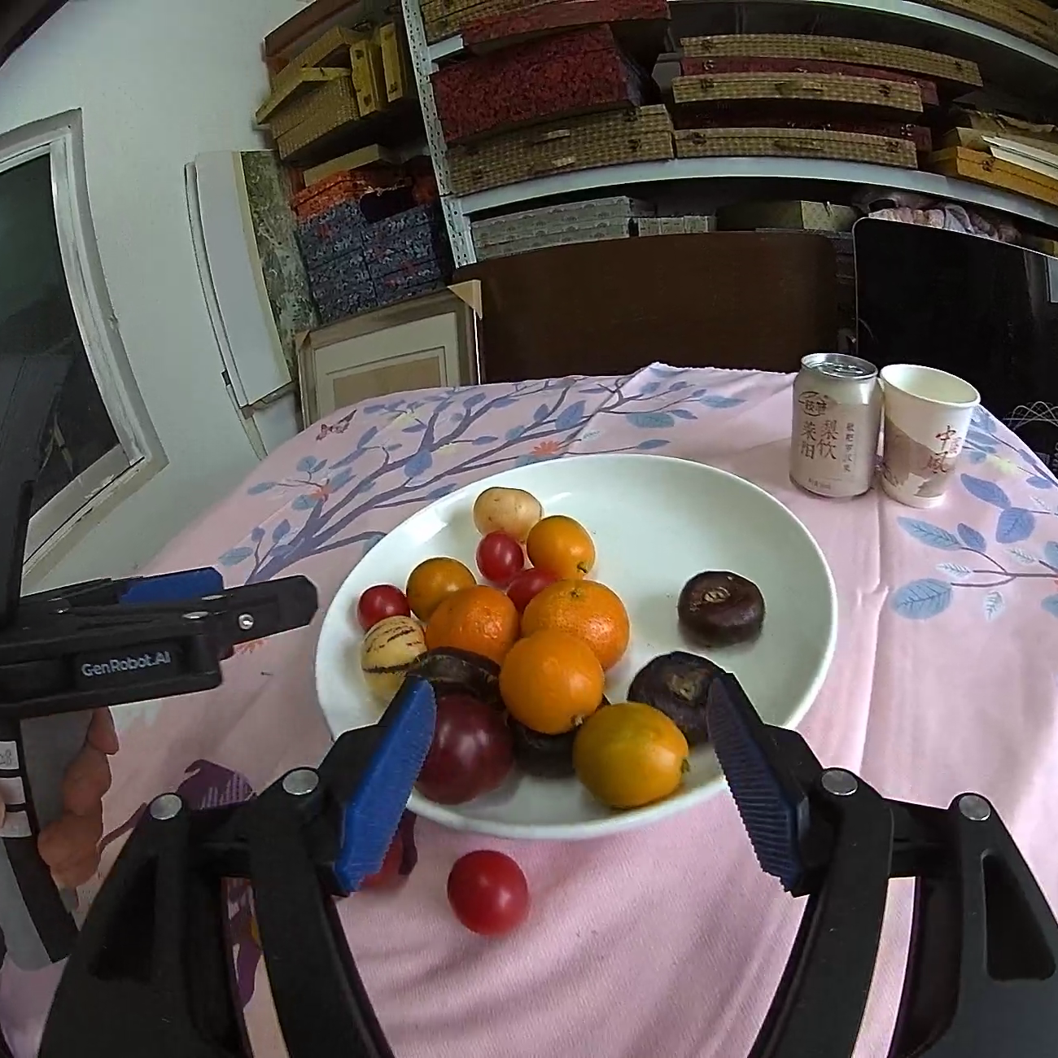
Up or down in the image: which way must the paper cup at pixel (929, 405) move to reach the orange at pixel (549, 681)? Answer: down
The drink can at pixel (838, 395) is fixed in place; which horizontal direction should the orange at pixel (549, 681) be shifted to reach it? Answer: right
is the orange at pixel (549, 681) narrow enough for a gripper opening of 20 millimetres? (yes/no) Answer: No
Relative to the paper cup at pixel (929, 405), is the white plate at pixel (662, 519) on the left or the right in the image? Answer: left
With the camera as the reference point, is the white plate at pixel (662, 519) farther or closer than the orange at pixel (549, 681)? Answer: farther
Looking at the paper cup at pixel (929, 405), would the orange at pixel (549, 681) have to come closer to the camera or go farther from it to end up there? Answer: farther
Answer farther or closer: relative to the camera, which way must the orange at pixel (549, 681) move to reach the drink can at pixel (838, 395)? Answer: farther
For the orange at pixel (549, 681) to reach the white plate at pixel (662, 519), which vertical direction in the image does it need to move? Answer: up
